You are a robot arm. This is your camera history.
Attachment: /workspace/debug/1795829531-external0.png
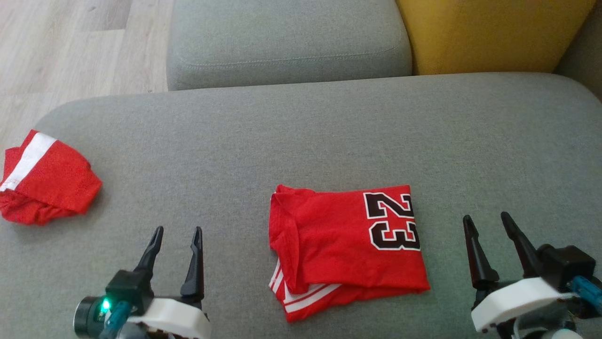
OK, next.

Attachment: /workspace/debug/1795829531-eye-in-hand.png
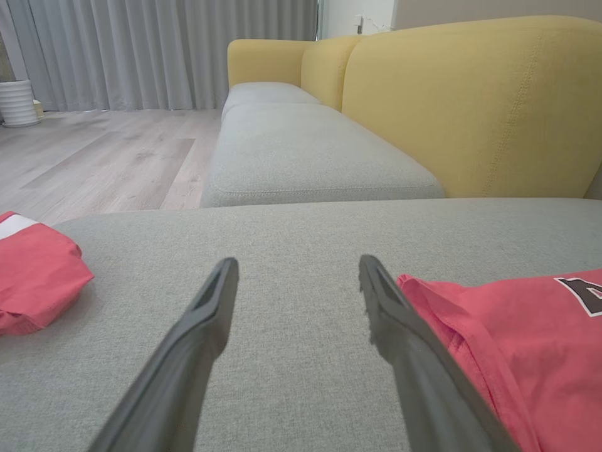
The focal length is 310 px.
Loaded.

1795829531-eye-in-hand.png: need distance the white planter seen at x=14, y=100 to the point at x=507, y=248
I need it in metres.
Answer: 3.67 m
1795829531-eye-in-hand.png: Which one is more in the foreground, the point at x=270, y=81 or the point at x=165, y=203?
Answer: the point at x=165, y=203
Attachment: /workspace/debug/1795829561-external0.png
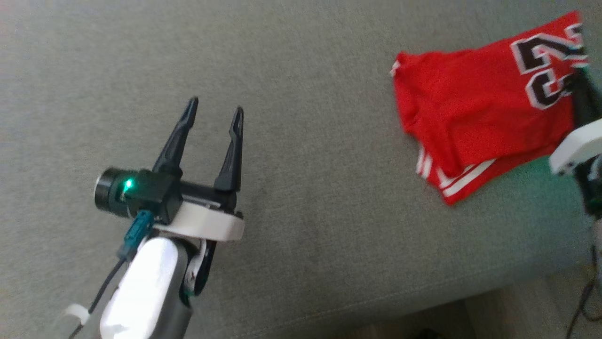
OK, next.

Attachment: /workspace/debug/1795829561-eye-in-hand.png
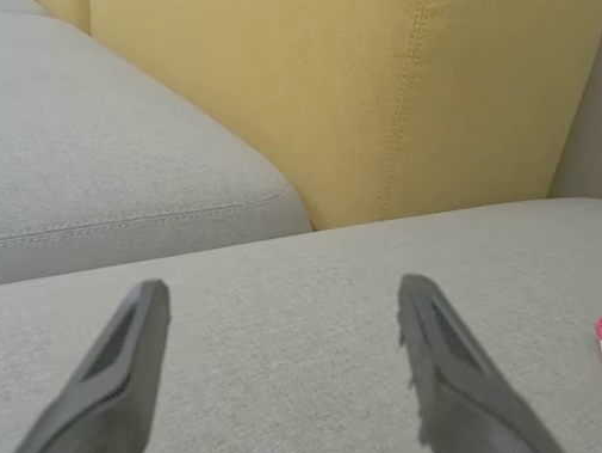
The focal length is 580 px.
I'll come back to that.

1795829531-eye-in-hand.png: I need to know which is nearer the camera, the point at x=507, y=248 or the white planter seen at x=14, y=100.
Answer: the point at x=507, y=248
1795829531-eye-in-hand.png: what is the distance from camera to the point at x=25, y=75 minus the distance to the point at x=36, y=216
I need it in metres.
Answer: 1.88 m
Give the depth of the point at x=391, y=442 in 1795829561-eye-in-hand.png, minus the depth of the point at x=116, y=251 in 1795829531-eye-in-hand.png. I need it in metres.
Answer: -0.12 m
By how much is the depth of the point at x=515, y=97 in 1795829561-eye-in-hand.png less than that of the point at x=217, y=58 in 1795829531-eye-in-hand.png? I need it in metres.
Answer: 2.77 m
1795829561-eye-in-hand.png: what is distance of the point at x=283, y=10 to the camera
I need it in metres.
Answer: 0.70 m
